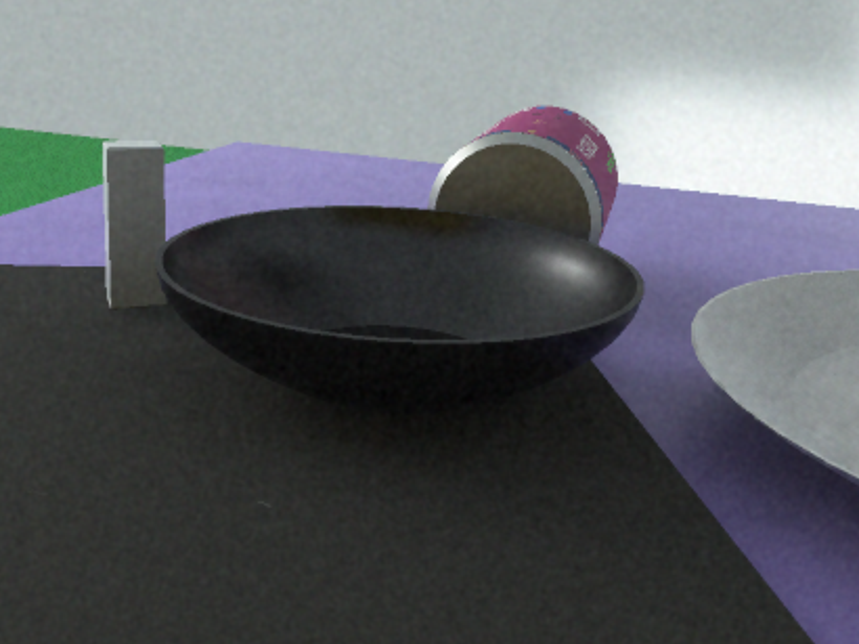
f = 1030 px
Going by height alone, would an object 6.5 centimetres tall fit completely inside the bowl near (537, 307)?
No.

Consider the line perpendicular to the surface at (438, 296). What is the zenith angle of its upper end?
33°.

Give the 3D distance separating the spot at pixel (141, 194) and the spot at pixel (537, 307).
15.9 centimetres.

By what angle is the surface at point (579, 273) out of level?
57°.

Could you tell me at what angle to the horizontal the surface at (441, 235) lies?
59°.

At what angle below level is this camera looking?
19°.

